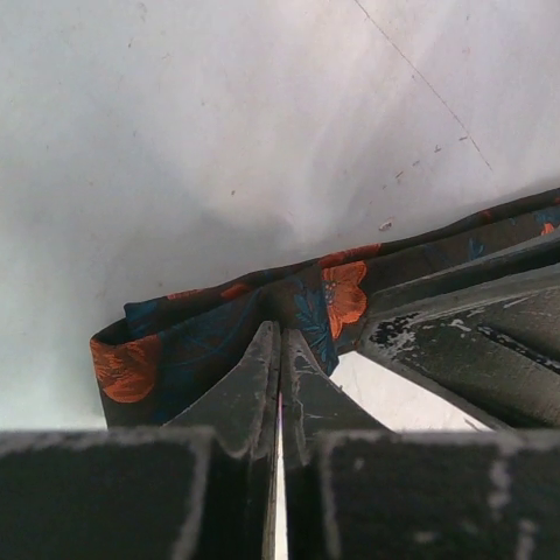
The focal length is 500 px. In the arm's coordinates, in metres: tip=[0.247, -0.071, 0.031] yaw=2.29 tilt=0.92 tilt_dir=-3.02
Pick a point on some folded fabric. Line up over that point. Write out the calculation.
Folded fabric: pixel (175, 356)
Going straight down, the gripper lands at: (234, 323)
Gap right in the picture ≈ -0.030 m
Gap up in the picture ≈ 0.000 m
Picture right, in the arm's axes = (cos(yaw), sin(yaw)) = (cos(2.29), sin(2.29)) = (-0.659, 0.752)
Picture up, in the arm's axes = (-sin(yaw), cos(yaw)) = (-0.752, -0.659)
Move = gap right × picture right + gap up × picture up = -0.030 × (-0.659, 0.752) + 0.000 × (-0.752, -0.659) = (0.020, -0.023) m
New position = tip + move = (0.247, -0.071) + (0.020, -0.023) = (0.267, -0.094) m
Distance to move = √(0.020² + (-0.023)²) = 0.030 m
Lined up already (within 0.02 m)? 0.030 ≥ 0.02, so no
